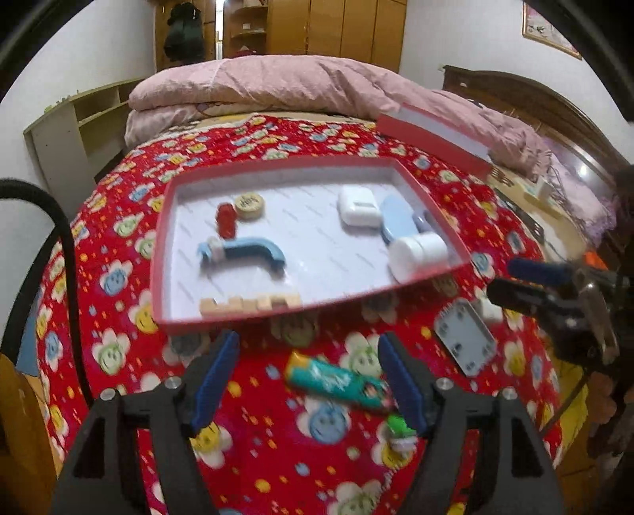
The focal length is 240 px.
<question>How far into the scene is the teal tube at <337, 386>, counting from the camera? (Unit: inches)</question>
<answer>5.9</answer>
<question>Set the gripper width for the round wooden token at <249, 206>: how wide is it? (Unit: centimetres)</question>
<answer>3.0</answer>
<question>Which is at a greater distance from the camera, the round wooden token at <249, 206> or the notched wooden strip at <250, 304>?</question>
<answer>round wooden token</answer>
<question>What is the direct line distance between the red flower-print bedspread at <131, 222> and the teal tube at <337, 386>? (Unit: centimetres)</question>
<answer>26.8</answer>
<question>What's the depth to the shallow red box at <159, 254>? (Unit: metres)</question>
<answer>0.171</answer>
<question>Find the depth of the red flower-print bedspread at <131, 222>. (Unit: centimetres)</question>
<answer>22.2</answer>
